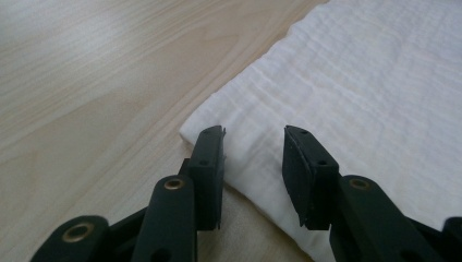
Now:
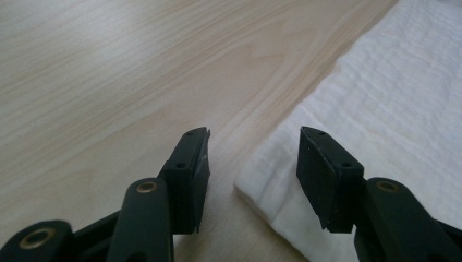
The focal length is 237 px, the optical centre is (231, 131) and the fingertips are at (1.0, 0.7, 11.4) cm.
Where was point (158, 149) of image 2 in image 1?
[106, 129]
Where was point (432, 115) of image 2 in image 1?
[379, 72]
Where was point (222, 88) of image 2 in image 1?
[175, 69]
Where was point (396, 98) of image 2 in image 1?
[345, 57]
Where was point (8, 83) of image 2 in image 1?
out of view
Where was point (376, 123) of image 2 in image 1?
[324, 79]
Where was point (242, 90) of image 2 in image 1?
[195, 68]
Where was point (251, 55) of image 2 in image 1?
[205, 36]
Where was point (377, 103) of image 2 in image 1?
[326, 61]
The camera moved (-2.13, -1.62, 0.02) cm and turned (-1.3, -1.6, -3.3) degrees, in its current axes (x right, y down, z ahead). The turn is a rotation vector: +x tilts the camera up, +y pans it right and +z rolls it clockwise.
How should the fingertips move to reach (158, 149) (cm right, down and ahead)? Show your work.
In image 1: (106, 129)
Lens distortion: small
Corrected for the turn = (106, 129) rotated by (1.3, 1.6, 3.3) degrees = (115, 117)
Disparity in x = 115 − 158 = -43 px
Pixels from centre = 115 − 231 = -116 px
Depth = (focal length × move right − pixels from centre × move ahead) / disparity = (237 × (-2.13) − (-116) × 0.02) / (-43) = (-504.81 − (-2.32)) / (-43) = -502.49 / (-43) = 11.7 cm
Right of the camera = (x − centre x) × depth / focal length = (158 − 231) × 11.7 / 237 = -3.6 cm
Down from the camera = (y − centre y) × depth / focal length = (149 − 131) × 11.7 / 237 = 0.9 cm
Offset = (right, down, depth) − fingertips = (-3.6, 0.9, 11.7) − (1.0, 0.7, 11.4) = (-4.6, 0.2, 0.3) cm
If I closed now, would that point be between the fingertips? maybe
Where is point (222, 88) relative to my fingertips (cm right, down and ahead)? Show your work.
In image 1: (175, 69)
Lens distortion: small
Corrected for the turn = (175, 69) rotated by (1.3, 1.6, 3.3) degrees = (185, 61)
Disparity in x = 185 − 222 = -37 px
Pixels from centre = 185 − 231 = -46 px
Depth = (focal length × move right − pixels from centre × move ahead) / disparity = (237 × (-2.13) − (-46) × 0.02) / (-37) = (-504.81 − (-0.92)) / (-37) = -503.89 / (-37) = 13.6 cm
Right of the camera = (x − centre x) × depth / focal length = (222 − 231) × 13.6 / 237 = -0.5 cm
Down from the camera = (y − centre y) × depth / focal length = (88 − 131) × 13.6 / 237 = -2.5 cm
Offset = (right, down, depth) − fingertips = (-0.5, -2.5, 13.6) − (1.0, 0.7, 11.4) = (-1.5, -3.2, 2.2) cm
If I closed now, would that point be between the fingertips? no
